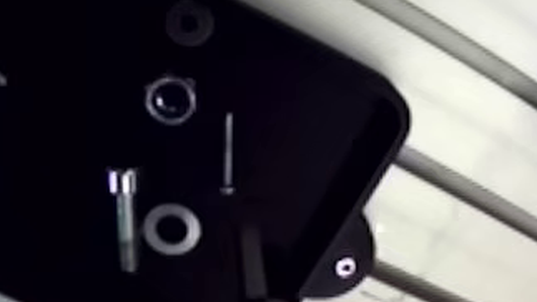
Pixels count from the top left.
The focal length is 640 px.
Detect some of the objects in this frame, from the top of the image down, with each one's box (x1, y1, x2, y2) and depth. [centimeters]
- silver bolt: [108, 169, 138, 274]; 24.4 cm
- silver washer: [143, 204, 203, 257]; 25.8 cm

